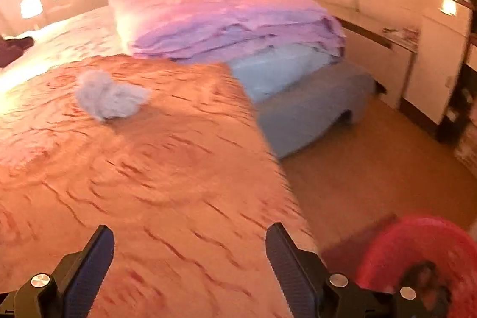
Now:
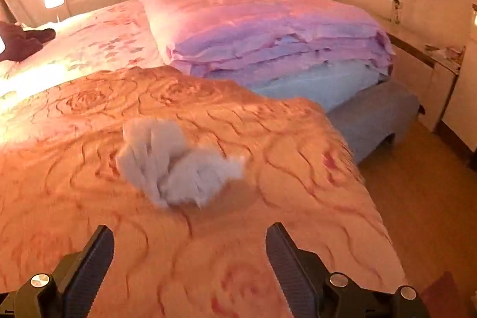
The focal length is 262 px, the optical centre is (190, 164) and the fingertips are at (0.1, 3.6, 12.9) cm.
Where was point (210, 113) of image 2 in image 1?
[142, 75]
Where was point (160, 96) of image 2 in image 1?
[112, 72]
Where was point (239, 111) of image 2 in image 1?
[162, 72]
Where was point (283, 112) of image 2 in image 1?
[192, 69]
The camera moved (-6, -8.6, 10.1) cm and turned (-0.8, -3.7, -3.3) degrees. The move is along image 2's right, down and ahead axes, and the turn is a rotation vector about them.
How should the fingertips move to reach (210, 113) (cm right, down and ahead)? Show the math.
Match in image 1: (142, 75)
Lens distortion: too large to triangulate
Depth by eye ≈ 26.4 cm
Right of the camera = (x - centre x) × depth / focal length = (210 - 190) × 26.4 / 262 = 2.0 cm
Down from the camera = (y - centre y) × depth / focal length = (113 - 164) × 26.4 / 262 = -5.1 cm
From the fingertips = (right, down, depth) - fingertips = (2.0, -5.1, 26.4) - (0.1, 3.6, 12.9) = (1.9, -8.7, 13.5) cm
Between the fingers? no
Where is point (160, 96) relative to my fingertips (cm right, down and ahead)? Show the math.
Match in image 1: (112, 72)
Lens distortion: too large to triangulate
Depth by eye ≈ 32.7 cm
Right of the camera = (x - centre x) × depth / focal length = (160 - 190) × 32.7 / 262 = -3.7 cm
Down from the camera = (y - centre y) × depth / focal length = (96 - 164) × 32.7 / 262 = -8.5 cm
From the fingertips = (right, down, depth) - fingertips = (-3.7, -8.5, 32.7) - (0.1, 3.6, 12.9) = (-3.8, -12.1, 19.8) cm
Between the fingers? no
